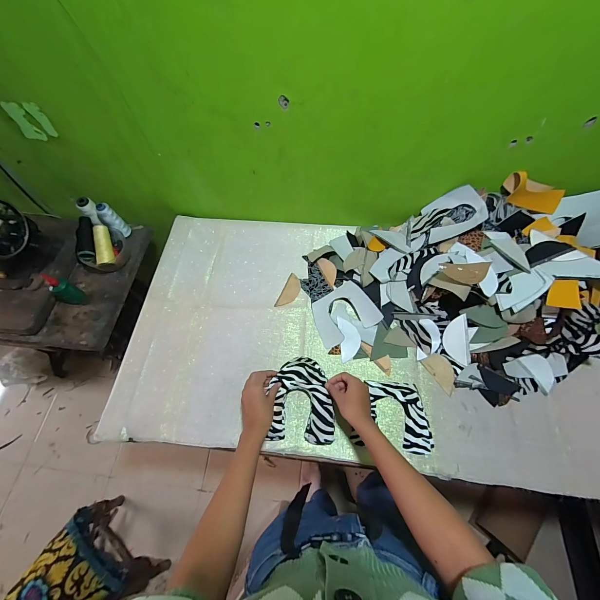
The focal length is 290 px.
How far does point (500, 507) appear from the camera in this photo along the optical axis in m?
1.063

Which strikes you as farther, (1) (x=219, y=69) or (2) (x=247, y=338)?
(2) (x=247, y=338)

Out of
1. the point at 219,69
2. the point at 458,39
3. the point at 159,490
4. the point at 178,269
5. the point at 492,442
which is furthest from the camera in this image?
the point at 159,490

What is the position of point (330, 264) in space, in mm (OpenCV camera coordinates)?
(80, -94, 763)

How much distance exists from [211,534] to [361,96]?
735mm

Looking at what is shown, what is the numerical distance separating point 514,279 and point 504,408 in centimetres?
27.2

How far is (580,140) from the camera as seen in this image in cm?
54.4

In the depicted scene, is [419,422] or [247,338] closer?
[419,422]

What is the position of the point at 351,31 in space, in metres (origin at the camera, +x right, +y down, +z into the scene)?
(0.081, -0.422, 0.457)

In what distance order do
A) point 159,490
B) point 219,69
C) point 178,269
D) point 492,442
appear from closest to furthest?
point 219,69 < point 492,442 < point 178,269 < point 159,490

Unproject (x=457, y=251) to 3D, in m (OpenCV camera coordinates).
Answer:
(0.349, -0.109, 0.646)

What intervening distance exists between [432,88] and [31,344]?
104.4 centimetres

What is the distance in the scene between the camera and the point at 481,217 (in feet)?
2.085

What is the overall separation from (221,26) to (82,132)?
1.462ft

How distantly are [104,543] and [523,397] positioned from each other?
1.386 m

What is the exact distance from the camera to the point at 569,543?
1021 millimetres

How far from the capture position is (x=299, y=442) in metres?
0.598

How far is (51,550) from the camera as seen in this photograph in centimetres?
83.5

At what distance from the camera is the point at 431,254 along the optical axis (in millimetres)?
684

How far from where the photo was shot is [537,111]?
515 mm

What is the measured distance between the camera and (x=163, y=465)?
122.6cm

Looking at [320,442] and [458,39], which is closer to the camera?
[458,39]

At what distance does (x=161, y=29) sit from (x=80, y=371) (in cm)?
151.8
